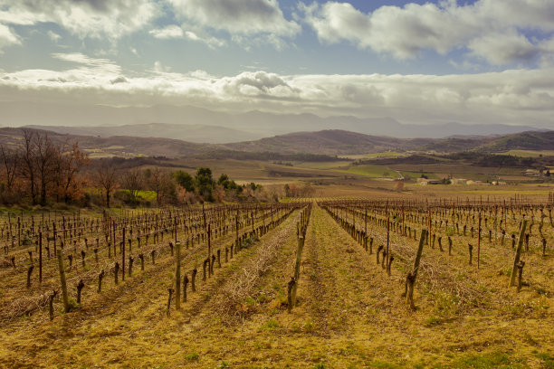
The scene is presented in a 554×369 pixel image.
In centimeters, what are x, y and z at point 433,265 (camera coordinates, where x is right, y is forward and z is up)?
(772, 1680, -401)

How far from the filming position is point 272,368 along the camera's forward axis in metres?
8.53

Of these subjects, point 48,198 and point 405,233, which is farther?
point 48,198

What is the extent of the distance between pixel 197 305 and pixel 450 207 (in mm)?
58437

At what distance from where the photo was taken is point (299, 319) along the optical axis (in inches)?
452

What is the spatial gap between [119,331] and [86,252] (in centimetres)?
1413

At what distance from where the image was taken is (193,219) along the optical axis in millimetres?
42844

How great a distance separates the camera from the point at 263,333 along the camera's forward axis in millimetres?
10648

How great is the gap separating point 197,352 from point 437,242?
21977 millimetres

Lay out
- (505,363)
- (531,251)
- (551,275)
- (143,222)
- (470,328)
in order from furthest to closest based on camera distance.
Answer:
(143,222) → (531,251) → (551,275) → (470,328) → (505,363)

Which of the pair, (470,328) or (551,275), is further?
(551,275)

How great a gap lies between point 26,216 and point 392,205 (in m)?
62.3

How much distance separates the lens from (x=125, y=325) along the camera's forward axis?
11.2m

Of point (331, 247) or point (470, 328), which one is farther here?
point (331, 247)

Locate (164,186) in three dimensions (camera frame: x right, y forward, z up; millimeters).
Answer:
(-25779, 77688, -518)

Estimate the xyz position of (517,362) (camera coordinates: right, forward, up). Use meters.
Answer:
(5.84, 8.26, -4.32)

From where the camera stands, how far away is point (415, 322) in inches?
437

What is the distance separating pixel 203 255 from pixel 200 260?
1.67 meters

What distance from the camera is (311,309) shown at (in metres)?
12.3

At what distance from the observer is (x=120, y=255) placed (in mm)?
22141

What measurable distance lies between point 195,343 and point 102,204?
58.9 metres

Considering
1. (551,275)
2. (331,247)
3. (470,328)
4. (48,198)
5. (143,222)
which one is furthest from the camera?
(48,198)

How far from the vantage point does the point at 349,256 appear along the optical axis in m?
21.5
